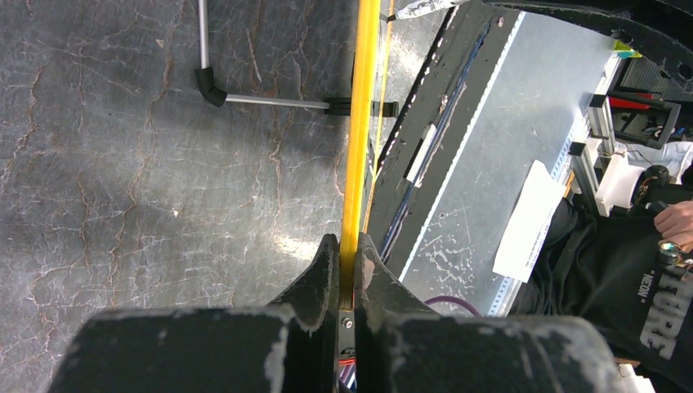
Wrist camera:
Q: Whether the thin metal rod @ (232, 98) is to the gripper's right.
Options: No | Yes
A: No
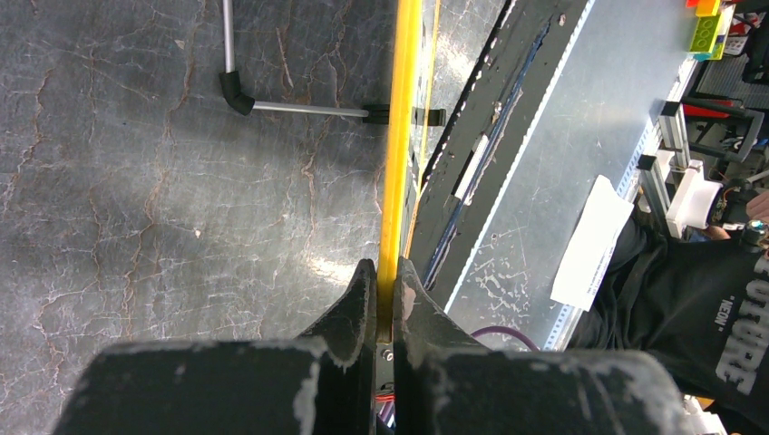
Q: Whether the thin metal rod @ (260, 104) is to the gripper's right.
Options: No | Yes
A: No
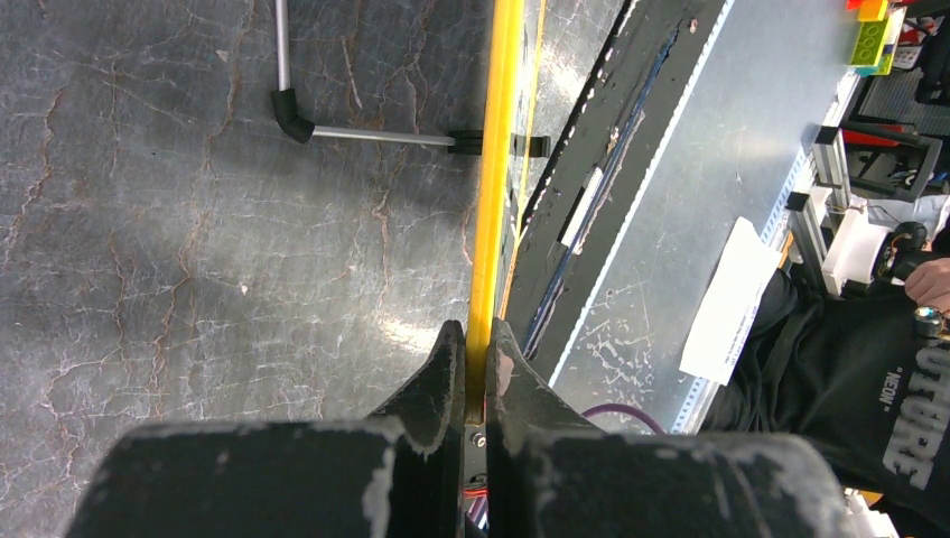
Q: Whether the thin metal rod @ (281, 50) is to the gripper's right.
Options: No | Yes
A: No
